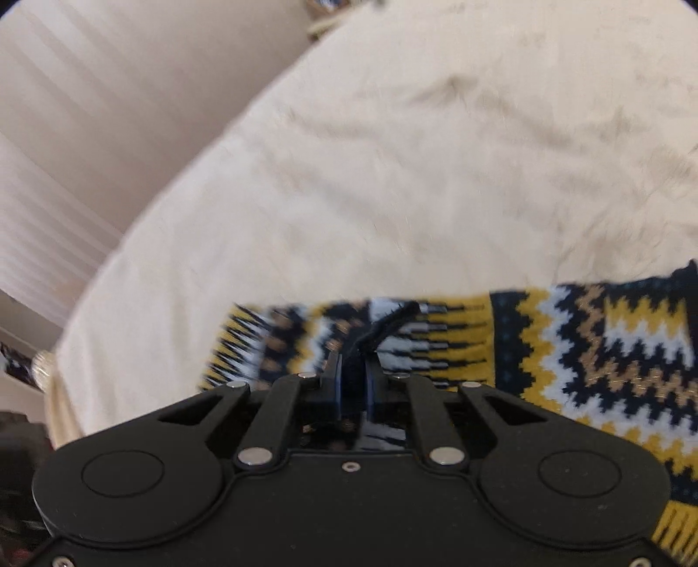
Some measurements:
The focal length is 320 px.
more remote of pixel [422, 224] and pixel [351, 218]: pixel [351, 218]
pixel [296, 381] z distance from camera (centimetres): 9.3
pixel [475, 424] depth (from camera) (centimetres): 7.4
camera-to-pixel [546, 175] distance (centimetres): 19.3
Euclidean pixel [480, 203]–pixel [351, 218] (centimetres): 10.5
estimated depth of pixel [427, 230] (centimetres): 22.2
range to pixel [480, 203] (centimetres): 21.1
